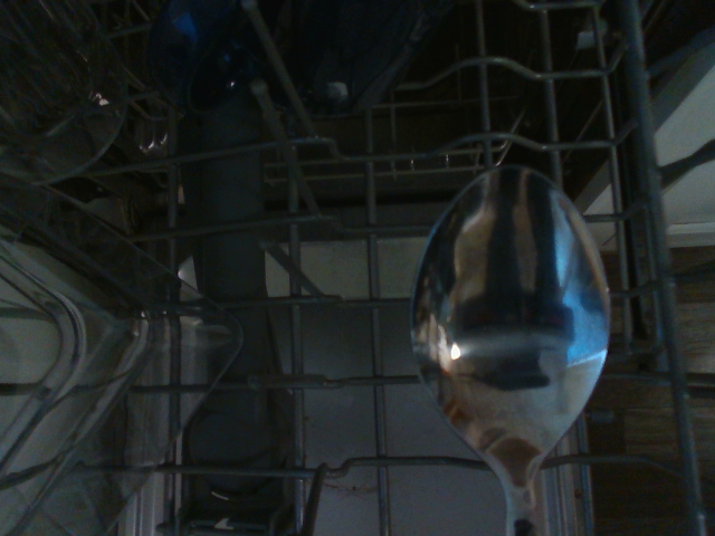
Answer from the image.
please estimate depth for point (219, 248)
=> 0.265 m
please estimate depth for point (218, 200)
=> 0.266 m
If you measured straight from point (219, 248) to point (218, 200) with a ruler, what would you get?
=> 0.019 m
